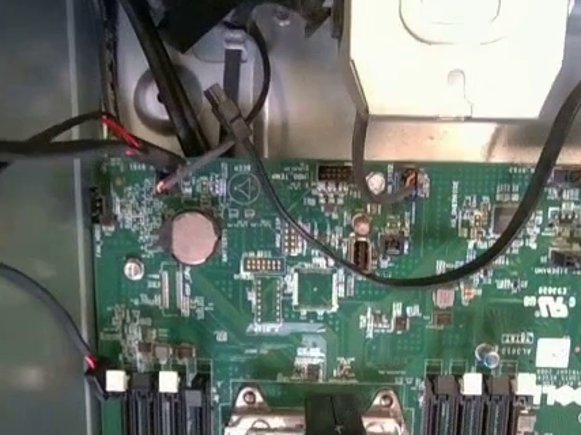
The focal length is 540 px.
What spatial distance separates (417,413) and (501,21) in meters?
0.157

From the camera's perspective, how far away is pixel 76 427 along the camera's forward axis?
204mm

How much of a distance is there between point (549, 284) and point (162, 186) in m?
0.154

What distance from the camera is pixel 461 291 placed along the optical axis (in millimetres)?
212

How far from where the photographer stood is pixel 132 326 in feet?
0.715

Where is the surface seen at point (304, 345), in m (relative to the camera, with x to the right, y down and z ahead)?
(0.006, 0.053, 0.216)

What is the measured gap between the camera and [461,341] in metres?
0.214

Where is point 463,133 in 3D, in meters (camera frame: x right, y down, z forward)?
(0.070, -0.034, 0.221)

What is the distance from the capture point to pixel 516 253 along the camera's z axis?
211 mm

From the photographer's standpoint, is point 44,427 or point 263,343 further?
point 263,343

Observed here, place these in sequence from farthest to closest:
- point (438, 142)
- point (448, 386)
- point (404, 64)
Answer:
point (438, 142) > point (448, 386) > point (404, 64)

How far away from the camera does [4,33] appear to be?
6.38 inches

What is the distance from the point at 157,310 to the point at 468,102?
147mm

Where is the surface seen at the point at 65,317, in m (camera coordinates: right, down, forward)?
(-0.081, 0.036, 0.190)

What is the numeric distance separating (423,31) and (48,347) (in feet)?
0.510

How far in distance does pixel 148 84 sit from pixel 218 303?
0.095m

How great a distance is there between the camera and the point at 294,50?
0.724ft

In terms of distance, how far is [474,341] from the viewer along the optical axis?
214 mm

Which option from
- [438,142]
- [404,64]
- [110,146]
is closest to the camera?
[404,64]

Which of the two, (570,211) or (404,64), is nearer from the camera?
(404,64)

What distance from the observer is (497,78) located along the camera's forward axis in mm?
124

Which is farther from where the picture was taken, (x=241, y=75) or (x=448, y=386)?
(x=241, y=75)
